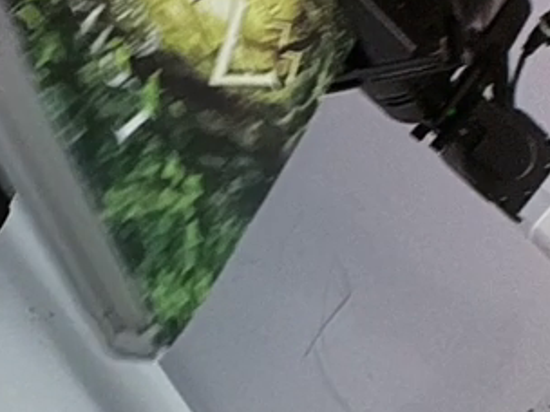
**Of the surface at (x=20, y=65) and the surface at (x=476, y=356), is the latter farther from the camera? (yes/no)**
Yes.

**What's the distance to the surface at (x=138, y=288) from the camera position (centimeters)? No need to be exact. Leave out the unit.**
11

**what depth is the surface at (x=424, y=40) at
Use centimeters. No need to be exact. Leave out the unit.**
28

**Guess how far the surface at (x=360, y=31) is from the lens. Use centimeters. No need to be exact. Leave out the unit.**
26

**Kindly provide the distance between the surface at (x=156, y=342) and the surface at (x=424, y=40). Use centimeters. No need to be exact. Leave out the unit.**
22

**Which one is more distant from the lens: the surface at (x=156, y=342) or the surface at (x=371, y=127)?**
surface at (x=371, y=127)

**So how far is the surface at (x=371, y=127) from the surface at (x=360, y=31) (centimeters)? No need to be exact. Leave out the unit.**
39

